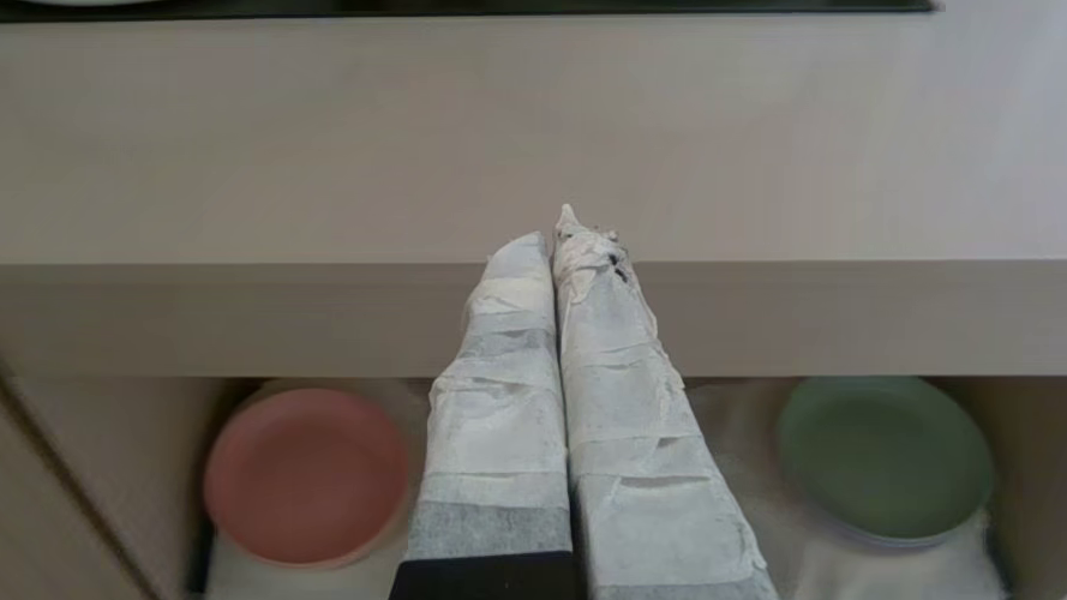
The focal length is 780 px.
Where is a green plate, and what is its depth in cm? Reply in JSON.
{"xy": [885, 456], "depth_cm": 75.6}
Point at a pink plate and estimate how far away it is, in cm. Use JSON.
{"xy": [307, 475], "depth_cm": 76.9}
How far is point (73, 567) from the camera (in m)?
0.600
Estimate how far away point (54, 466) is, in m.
0.517
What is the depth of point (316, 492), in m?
0.758
